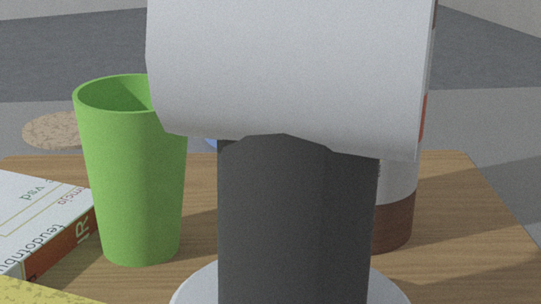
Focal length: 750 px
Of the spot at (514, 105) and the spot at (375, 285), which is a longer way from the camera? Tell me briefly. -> Farther: the spot at (514, 105)
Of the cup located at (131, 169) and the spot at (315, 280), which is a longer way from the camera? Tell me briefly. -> Farther: the cup located at (131, 169)
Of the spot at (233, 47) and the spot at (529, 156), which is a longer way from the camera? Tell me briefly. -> Farther: the spot at (529, 156)
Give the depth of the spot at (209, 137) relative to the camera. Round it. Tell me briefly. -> About 33 cm from the camera.
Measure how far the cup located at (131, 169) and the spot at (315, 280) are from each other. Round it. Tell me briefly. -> ~16 cm
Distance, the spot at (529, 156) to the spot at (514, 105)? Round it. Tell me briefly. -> I get 14 cm.
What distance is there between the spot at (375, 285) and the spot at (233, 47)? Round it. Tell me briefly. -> About 19 cm apart.
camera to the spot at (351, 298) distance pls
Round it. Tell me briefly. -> I'd say 36 cm.
